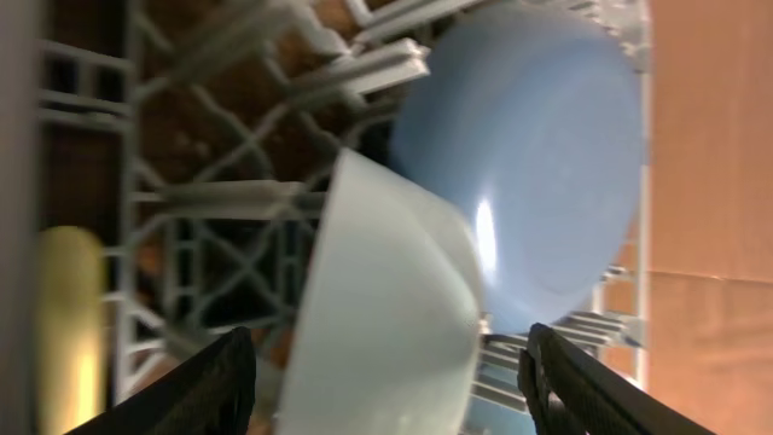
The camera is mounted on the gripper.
[request] Advance the TCP 30 centimetres along its approach direction: would it remain short of the blue dish seen at x=519, y=157?
[reply] No.
[request] Please state the horizontal and vertical adjustment that aligns the gripper's axis with the white bowl seen at x=387, y=301. [centimetres] Number only. Positive means right and up.
[reply] [0.1, 1.4]
[request] Could you tell me the side and height adjustment to line the gripper up with the blue dish seen at x=519, y=157, in centimetres? Number only. Count right and up as positive.
[reply] [6.2, 2.1]
[request] What's the depth to the white bowl seen at x=387, y=301, in centimetres? Number only.
[reply] 9.2
